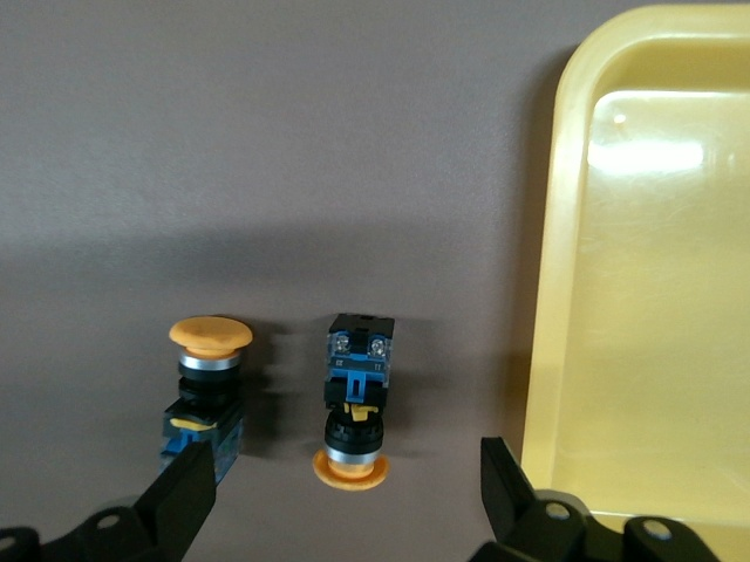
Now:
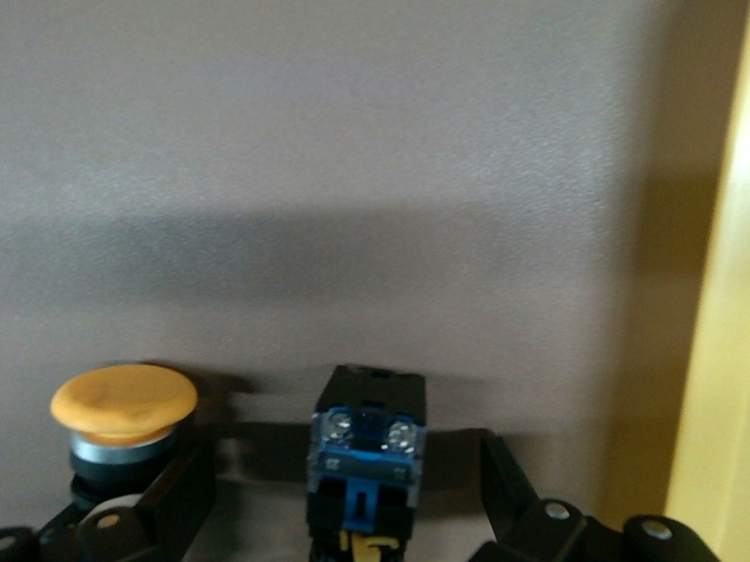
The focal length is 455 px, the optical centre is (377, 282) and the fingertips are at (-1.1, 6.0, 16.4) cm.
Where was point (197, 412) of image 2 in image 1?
[252, 345]
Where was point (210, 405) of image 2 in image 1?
[259, 342]
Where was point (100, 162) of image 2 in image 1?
[186, 187]
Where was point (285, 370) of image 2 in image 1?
[306, 319]
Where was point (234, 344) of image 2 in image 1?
[274, 303]
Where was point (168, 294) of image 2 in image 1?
[231, 271]
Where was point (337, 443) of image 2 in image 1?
[341, 352]
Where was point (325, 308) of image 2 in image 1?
[331, 280]
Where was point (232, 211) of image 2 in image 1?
[272, 218]
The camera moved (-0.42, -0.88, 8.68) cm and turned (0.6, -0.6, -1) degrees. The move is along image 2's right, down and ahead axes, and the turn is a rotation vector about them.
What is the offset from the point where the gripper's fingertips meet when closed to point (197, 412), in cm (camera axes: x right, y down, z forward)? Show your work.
Same point in image 1: (252, 345)
Lens distortion: small
Corrected for the turn = (252, 345) rotated by (-0.6, 0.6, 1) degrees = (256, 348)
Shift in y = 348 - 412 = -64 px
Pixels from centre = 348 - 282 = 66 px
Depth = (focal length · move down - pixels from centre · move ahead) / shift = (455 · (-0.88) - 66 · 8.68) / (-64) = (-400.4 - 572.88) / (-64) = -973.28 / (-64) = 15.2 cm
Right of the camera = (x - centre x) · depth / focal length = (197 - 377) · 15.2 / 455 = -6.0 cm
Down from the camera = (y - centre y) · depth / focal length = (412 - 282) · 15.2 / 455 = 4.3 cm
From the fingertips = (right, down, depth) - fingertips = (-6.0, 4.3, 15.2) - (-1.1, 6.0, 16.4) = (-4.9, -1.7, -1.2) cm
Would closing now pinch that exact spot? maybe
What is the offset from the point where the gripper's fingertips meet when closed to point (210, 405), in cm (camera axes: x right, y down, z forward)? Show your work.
Same point in image 1: (259, 342)
Lens distortion: small
Corrected for the turn = (259, 342) rotated by (-0.6, 0.6, 1) degrees = (263, 345)
Shift in y = 345 - 405 = -60 px
Pixels from centre = 345 - 282 = 63 px
Depth = (focal length · move down - pixels from centre · move ahead) / shift = (455 · (-0.88) - 63 · 8.68) / (-60) = (-400.4 - 546.84) / (-60) = -947.24 / (-60) = 15.8 cm
Right of the camera = (x - centre x) · depth / focal length = (210 - 377) · 15.8 / 455 = -5.8 cm
Down from the camera = (y - centre y) · depth / focal length = (405 - 282) · 15.8 / 455 = 4.3 cm
From the fingertips = (right, down, depth) - fingertips = (-5.8, 4.3, 15.8) - (-1.1, 6.0, 16.4) = (-4.7, -1.7, -0.6) cm
Would closing now pinch that exact spot? maybe
